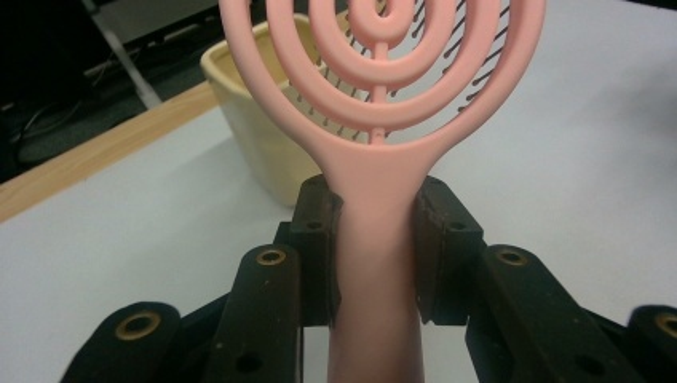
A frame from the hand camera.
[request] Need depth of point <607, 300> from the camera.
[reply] Approx. 0.206m.
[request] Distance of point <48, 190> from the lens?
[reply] Approx. 0.355m.
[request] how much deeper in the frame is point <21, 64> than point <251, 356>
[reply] Approx. 1.206m.
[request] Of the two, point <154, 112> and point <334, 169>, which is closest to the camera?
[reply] Point <334, 169>.
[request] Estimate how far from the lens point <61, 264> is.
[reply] Approx. 0.274m.
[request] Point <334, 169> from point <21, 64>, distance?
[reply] Approx. 1.707m.
